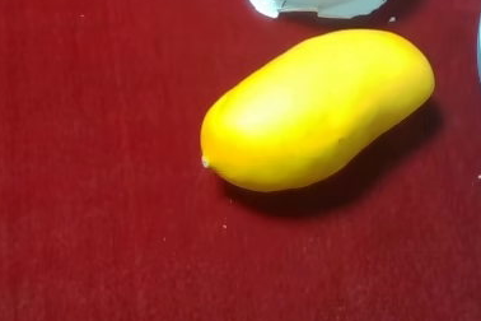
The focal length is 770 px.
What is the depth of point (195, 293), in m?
0.353
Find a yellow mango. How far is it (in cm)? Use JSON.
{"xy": [317, 107], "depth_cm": 34.2}
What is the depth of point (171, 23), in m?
0.432
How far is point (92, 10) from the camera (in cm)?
43.7
